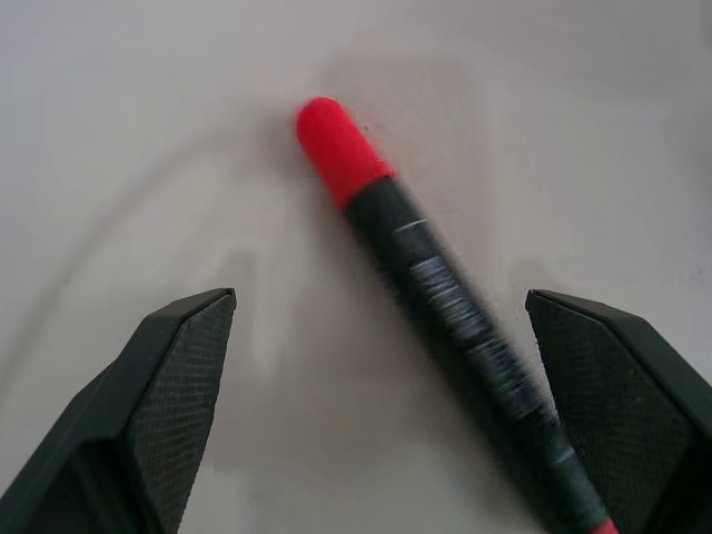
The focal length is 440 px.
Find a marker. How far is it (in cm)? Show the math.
Position in the image: (493, 388)
Edge pixels: (424, 342), (483, 304)
Apparent size = √((483 − 424)² + (342 − 304)²) = 70 px
Actual size ≈ 1.7 cm
Depth = focal length × actual size / apparent size = 440 × 1.7 / 70 = 10.7 cm
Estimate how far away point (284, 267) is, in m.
0.120
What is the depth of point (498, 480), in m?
0.104
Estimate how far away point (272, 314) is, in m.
0.117
